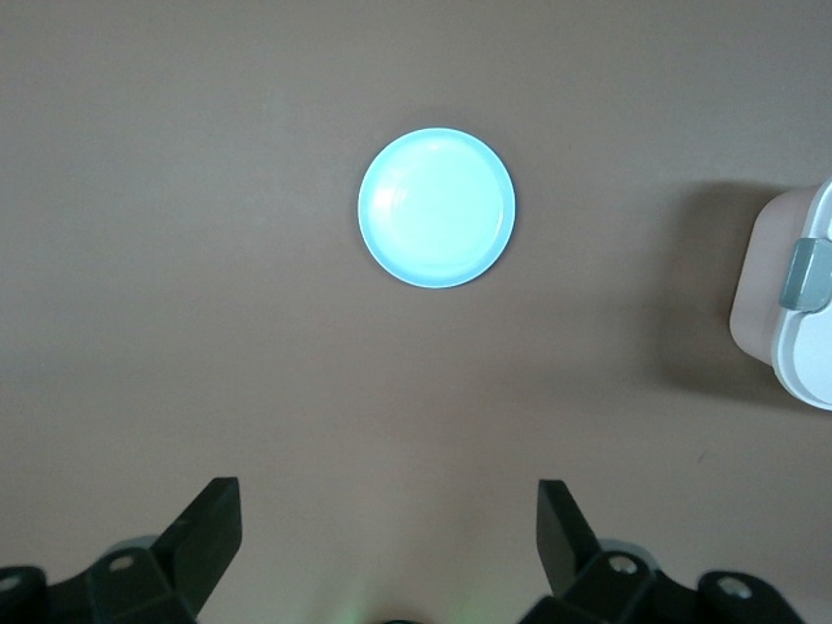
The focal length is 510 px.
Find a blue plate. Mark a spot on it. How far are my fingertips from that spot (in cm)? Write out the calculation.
Where the fingertips would meet: pixel (388, 508), depth: about 16.4 cm
Blue plate: pixel (437, 191), depth: about 59.5 cm
Ahead = object depth - fingertip depth = 59.5 - 16.4 = 43.1 cm
Right of the fingertips: about 3.1 cm
Down from the fingertips: about -21.1 cm
Total distance = sqrt(ahead^2 + right^2 + down^2) = sqrt(43.1^2 + 3.1^2 + (-21.1)^2) = 48.1 cm
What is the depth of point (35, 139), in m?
0.627
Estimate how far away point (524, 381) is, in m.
0.634
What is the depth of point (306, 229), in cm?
62.3
